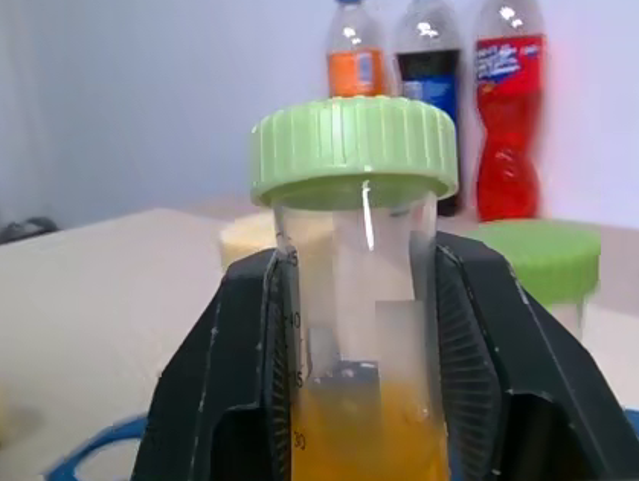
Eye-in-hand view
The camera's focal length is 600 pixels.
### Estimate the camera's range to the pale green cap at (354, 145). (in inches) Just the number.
3.3

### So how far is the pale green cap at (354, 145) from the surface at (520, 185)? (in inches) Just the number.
20.9

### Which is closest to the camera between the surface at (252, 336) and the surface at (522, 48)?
surface at (252, 336)

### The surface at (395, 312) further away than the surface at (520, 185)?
Nope

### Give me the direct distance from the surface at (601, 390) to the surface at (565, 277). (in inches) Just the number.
2.8

